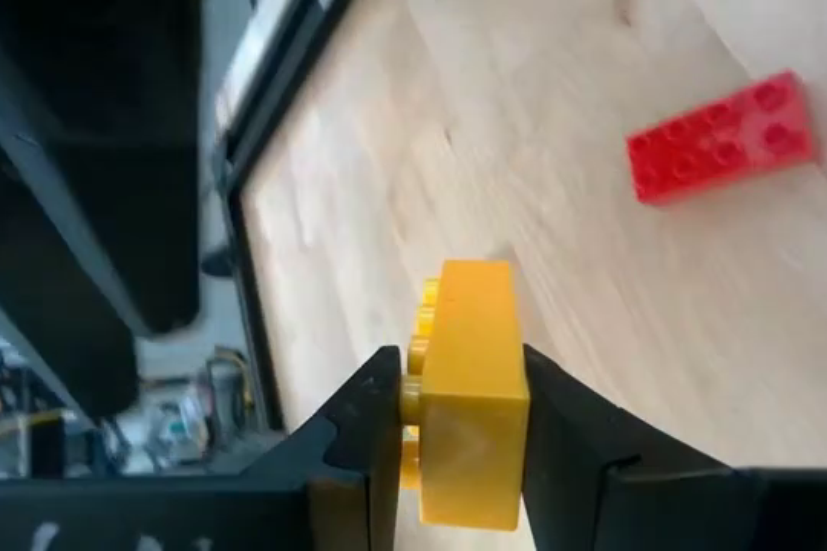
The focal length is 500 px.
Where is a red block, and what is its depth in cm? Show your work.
Pixel: (738, 138)
Edge pixels: (709, 104), (730, 179)
Size in pixels = sqrt((730 - 709)**2 + (179 - 104)**2) = 78 px
Actual size ~ 3.1 cm
Depth = focal length * actual size / size in pixels = 500 * 3.1 / 78 = 19.9 cm
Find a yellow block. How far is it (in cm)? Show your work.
Pixel: (473, 404)
Edge pixels: (421, 389), (528, 398)
Size in pixels = sqrt((528 - 421)**2 + (398 - 389)**2) = 107 px
Actual size ~ 1.8 cm
Depth = focal length * actual size / size in pixels = 500 * 1.8 / 107 = 8.4 cm
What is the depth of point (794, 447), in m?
0.188
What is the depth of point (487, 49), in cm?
31.2
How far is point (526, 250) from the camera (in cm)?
28.8
